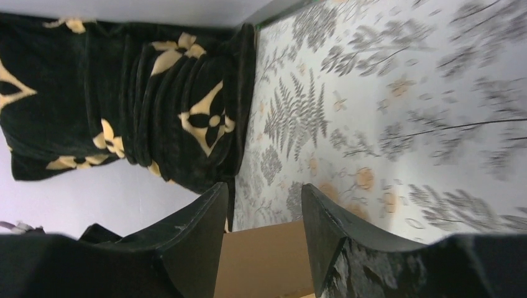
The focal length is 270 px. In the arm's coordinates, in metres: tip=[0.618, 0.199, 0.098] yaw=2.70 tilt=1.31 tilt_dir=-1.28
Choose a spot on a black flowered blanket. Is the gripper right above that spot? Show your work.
Black flowered blanket: at (130, 91)
Going straight down, the gripper lands at: (387, 174)
Error right in the image ≈ -0.415 m
Error up in the image ≈ 0.105 m
Image right, in the arm's axes = (cos(yaw), sin(yaw)) = (cos(2.70), sin(2.70)) = (-0.904, 0.427)
Image up, in the arm's axes = (-sin(yaw), cos(yaw)) = (-0.427, -0.904)
Move = error right × image right + error up × image up = -0.415 × (-0.904, 0.427) + 0.105 × (-0.427, -0.904) = (0.330, -0.272) m
Goal = tip + move = (0.618, 0.199) + (0.330, -0.272) = (0.948, -0.073) m
Distance to move = √(0.330² + (-0.272)²) = 0.428 m
Lined up (within 0.02 m)? 0.428 ≥ 0.02, so no
